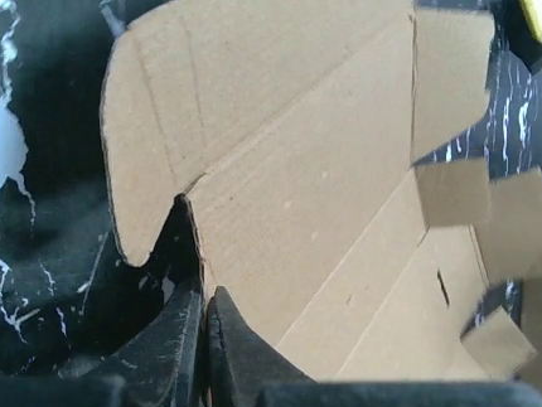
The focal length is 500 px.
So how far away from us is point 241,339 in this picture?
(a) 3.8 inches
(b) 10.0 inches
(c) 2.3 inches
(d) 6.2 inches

(a)

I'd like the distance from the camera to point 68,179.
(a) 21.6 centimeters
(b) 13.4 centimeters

(b)

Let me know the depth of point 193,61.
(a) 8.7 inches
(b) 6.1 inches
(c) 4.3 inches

(b)

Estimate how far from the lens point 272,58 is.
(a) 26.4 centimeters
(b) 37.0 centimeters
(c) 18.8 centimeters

(c)

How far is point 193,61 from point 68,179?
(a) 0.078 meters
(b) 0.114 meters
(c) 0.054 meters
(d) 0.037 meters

(c)

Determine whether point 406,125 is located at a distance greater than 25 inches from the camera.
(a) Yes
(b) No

(b)

